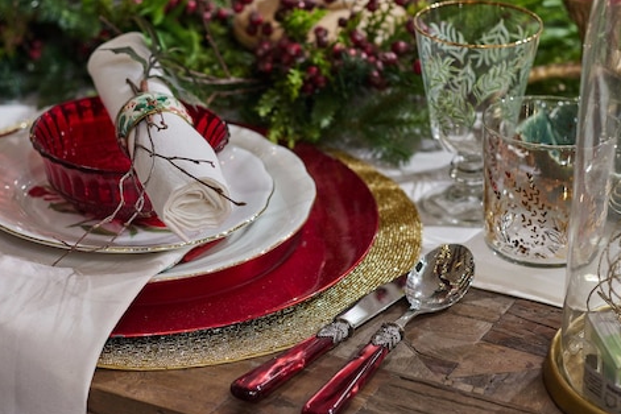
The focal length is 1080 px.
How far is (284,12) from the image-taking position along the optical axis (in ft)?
3.82

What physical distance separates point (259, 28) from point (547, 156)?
17.8 inches

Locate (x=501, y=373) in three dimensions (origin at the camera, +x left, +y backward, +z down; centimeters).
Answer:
(-13, -75, 12)

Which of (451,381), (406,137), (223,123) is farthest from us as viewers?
(406,137)

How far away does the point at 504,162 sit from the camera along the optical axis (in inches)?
34.8

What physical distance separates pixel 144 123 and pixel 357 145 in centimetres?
33

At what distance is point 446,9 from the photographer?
40.2 inches

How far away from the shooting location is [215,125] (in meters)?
0.93

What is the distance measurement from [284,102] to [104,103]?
0.71 feet

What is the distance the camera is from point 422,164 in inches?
43.2

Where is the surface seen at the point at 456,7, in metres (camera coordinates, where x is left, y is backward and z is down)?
(-0.14, -1.03, -0.19)

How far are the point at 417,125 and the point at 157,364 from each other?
461mm

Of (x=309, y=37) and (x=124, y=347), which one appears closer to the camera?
(x=124, y=347)

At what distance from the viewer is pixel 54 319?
0.77m

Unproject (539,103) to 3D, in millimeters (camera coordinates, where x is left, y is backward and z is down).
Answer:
(-202, -948, -91)

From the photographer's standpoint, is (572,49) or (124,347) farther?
(572,49)

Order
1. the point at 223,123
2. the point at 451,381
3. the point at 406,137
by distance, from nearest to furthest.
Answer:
the point at 451,381 → the point at 223,123 → the point at 406,137

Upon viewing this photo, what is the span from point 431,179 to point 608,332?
346 mm

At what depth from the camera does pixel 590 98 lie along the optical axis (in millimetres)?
756

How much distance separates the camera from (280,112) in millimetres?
1098

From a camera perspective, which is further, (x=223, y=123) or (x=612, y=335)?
(x=223, y=123)

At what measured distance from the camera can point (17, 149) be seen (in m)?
0.99

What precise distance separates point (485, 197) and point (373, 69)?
245mm
